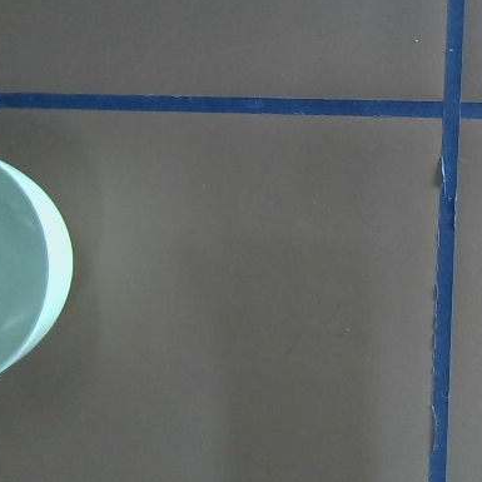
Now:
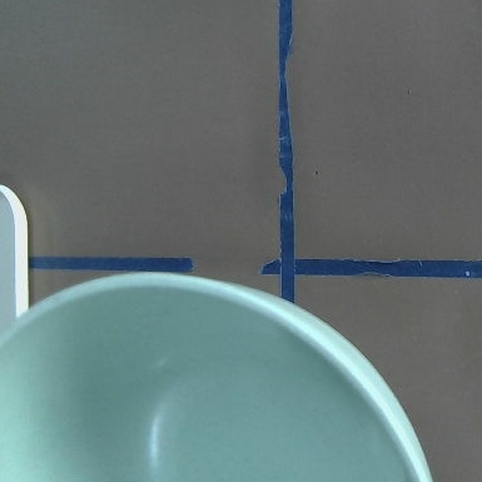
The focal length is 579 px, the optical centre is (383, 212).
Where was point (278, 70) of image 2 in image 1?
out of view
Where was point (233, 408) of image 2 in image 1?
out of view
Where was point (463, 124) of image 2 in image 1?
out of view
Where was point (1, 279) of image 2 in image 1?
out of view
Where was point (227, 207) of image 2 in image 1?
out of view
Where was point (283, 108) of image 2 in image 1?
out of view
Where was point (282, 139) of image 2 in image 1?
out of view
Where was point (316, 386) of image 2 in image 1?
out of view
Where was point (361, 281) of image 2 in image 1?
out of view
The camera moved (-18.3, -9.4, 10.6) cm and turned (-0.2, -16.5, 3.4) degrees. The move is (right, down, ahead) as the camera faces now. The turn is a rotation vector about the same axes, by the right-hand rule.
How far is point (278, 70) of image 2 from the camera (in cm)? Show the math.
In image 1: out of view, so can't triangulate
Depth ≈ 36.5 cm
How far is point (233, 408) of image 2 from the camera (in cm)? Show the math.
In image 1: out of view, so can't triangulate
Depth ≈ 18.8 cm
